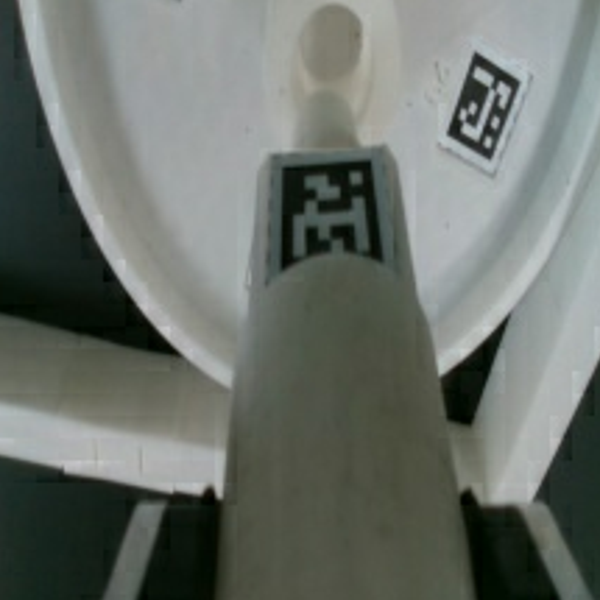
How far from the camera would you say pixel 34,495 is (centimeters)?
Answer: 25.9 centimeters from the camera.
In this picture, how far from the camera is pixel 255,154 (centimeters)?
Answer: 17.6 centimeters.
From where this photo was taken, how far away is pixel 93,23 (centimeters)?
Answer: Around 15.8 centimeters.
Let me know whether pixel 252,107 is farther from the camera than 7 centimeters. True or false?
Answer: true
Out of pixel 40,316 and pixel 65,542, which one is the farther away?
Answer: The farther one is pixel 65,542.
